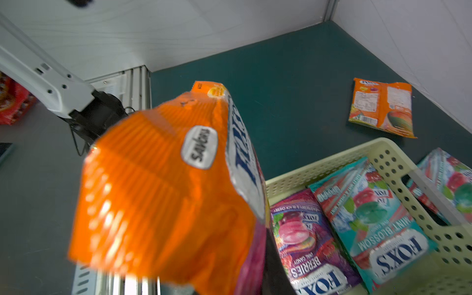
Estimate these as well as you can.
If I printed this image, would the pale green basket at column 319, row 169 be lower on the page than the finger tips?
No.
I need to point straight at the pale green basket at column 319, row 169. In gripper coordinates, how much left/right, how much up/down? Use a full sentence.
Aligning the claw with the pale green basket at column 319, row 169 in the gripper frame takes 137 millimetres right and 79 millimetres down.
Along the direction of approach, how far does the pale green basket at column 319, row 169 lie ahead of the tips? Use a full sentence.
The axial distance from the jaws to the pale green basket is 182 millimetres.
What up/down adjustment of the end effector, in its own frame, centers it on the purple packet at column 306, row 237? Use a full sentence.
The up/down move of the end effector in its own frame that lines it up with the purple packet at column 306, row 237 is 158 millimetres down.
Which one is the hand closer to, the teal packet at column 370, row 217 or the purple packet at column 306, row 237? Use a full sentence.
The jaws are nearer to one of the teal packet at column 370, row 217 and the purple packet at column 306, row 237, namely the purple packet.
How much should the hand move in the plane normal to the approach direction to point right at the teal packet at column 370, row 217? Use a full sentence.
In the gripper's own frame, pointing the fingers straight at the teal packet at column 370, row 217 calls for a shift of 207 millimetres right and 130 millimetres down.
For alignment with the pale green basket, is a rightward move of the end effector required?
yes
